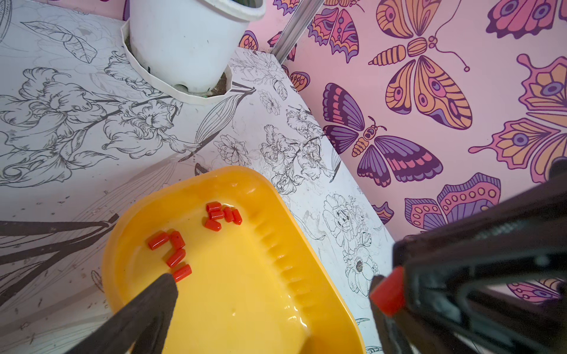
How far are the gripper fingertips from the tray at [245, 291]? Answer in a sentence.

That's about 6.0 inches.

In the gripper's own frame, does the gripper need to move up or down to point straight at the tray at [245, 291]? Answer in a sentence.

You'd move down.

